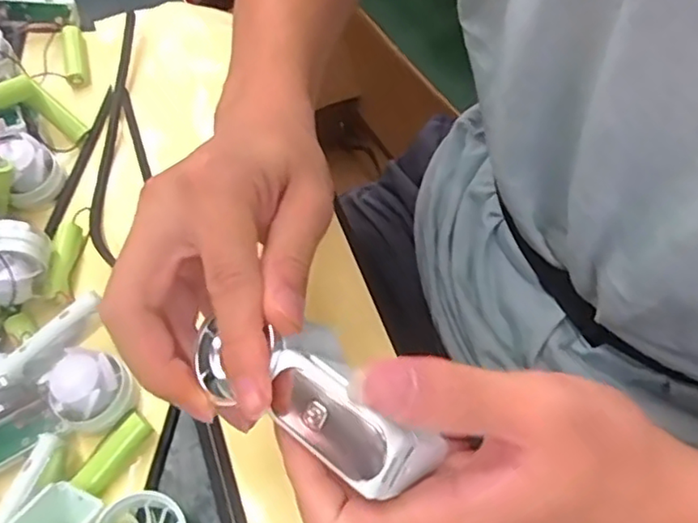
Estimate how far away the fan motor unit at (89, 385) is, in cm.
31.5
